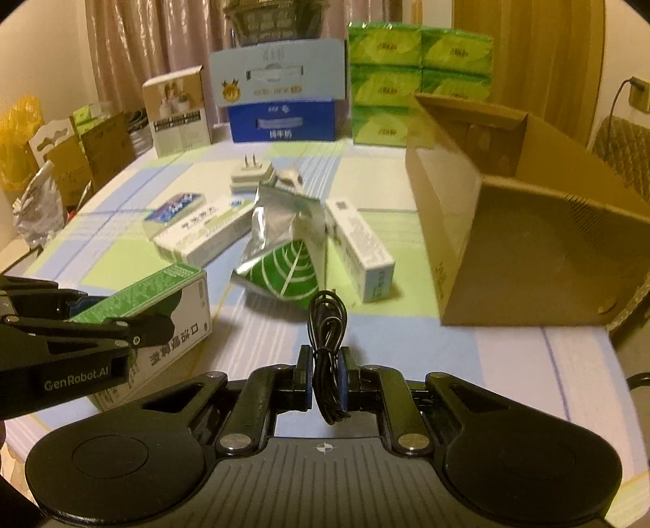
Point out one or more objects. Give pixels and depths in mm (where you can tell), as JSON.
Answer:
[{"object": "coiled black cable", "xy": [327, 324]}, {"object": "open cardboard box", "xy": [528, 227], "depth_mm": 162}]

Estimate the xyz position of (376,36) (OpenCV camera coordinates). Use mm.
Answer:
(90, -420, 393)

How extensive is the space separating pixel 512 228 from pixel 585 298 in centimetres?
12.2

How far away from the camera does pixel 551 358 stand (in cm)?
20.0

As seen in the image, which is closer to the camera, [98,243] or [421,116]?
[421,116]

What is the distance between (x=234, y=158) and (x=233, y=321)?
1.305 feet

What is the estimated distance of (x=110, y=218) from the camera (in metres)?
0.41

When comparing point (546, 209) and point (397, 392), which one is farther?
point (546, 209)

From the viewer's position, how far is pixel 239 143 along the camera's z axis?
0.59m

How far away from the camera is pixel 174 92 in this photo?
48.9cm

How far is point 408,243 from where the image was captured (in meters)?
0.32

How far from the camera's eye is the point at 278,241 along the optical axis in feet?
0.86

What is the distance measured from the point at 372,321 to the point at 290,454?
0.20 m

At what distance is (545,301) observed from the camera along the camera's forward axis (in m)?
0.20

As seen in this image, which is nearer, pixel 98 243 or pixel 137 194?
pixel 98 243

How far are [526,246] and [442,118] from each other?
1.066 ft

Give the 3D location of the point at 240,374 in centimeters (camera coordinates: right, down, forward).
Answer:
(-6.2, 6.9, 21.2)

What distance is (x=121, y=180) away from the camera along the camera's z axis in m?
0.52
